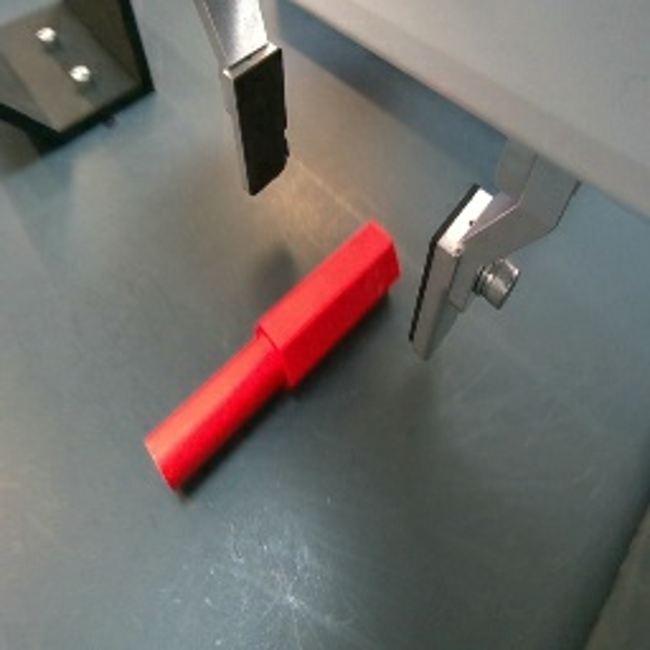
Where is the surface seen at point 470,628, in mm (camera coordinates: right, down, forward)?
(43, 64, 110)

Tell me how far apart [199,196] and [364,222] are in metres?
0.081

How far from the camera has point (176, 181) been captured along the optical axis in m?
0.199

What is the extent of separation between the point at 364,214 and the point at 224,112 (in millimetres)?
99

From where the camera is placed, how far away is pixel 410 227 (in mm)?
180

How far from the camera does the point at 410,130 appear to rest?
21.2 centimetres

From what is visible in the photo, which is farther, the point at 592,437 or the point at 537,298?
the point at 537,298

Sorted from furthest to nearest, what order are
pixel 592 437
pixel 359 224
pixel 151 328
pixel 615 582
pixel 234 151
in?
1. pixel 234 151
2. pixel 359 224
3. pixel 151 328
4. pixel 592 437
5. pixel 615 582

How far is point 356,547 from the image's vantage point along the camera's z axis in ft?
0.394

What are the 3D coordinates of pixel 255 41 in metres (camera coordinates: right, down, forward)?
(-0.024, -0.082, 0.151)

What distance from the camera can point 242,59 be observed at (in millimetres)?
149

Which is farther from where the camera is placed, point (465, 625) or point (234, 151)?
point (234, 151)

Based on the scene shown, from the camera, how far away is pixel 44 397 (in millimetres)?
146

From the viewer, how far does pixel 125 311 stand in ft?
0.534

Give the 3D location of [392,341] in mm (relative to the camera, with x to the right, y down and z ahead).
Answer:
(29, 5, 153)

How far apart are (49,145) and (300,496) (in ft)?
0.664

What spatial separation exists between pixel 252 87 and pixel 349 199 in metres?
0.059

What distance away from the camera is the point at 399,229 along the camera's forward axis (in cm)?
17.9

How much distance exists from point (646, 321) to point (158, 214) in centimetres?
21.1

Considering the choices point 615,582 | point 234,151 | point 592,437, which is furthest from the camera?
point 234,151

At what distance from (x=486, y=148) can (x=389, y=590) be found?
0.169m

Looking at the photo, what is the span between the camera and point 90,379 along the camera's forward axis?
149 millimetres
